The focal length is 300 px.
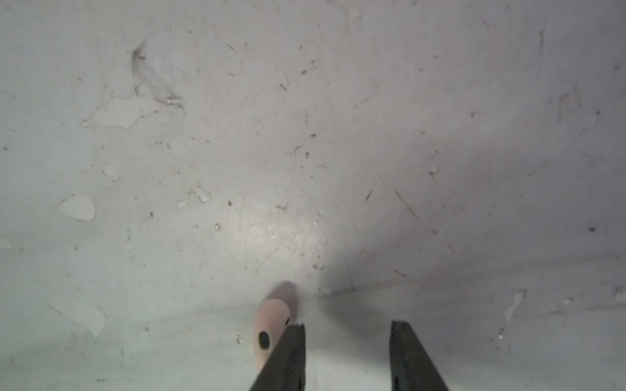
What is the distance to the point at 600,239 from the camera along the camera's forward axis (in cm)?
8.5

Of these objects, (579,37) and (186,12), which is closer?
(579,37)

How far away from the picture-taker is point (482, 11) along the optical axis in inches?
3.15

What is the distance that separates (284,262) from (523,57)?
102mm

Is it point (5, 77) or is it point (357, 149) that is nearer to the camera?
point (357, 149)

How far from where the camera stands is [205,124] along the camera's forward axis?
0.112 m

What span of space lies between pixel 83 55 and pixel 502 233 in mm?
163

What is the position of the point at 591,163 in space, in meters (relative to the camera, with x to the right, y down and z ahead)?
(0.085, -0.009, 0.081)

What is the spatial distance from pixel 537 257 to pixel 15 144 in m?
0.205

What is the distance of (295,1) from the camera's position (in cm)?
9.4

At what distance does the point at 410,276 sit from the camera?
0.104m

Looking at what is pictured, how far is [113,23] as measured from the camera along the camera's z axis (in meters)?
0.113

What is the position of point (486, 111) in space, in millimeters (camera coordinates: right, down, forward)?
(54, -24, 86)

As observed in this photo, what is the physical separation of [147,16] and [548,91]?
0.136 m

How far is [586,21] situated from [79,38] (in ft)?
0.562

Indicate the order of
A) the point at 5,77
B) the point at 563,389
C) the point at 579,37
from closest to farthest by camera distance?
the point at 579,37 → the point at 563,389 → the point at 5,77

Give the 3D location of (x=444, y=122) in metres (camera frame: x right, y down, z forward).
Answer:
(0.042, -0.022, 0.090)

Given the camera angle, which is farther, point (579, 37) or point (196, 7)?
point (196, 7)

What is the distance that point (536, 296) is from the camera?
9.4 centimetres

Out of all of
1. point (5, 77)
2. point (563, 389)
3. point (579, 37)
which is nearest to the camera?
point (579, 37)

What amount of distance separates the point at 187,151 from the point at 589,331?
15.0 centimetres

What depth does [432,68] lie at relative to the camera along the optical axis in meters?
0.087

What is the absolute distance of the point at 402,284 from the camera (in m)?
0.105
